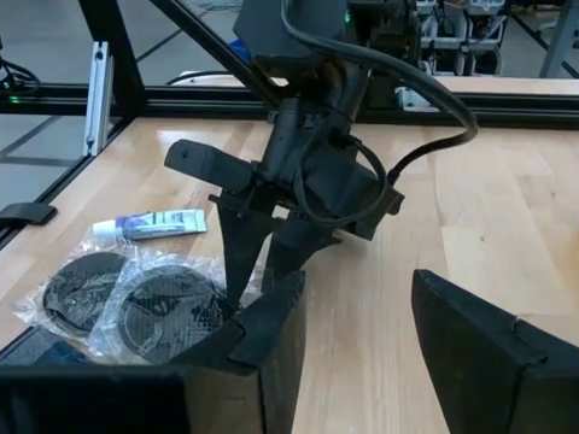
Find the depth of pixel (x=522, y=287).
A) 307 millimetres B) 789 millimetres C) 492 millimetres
A
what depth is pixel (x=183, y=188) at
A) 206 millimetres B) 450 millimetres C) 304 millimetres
B
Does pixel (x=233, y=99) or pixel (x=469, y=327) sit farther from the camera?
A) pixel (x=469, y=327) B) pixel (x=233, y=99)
B
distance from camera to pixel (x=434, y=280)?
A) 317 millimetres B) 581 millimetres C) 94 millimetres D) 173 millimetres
C
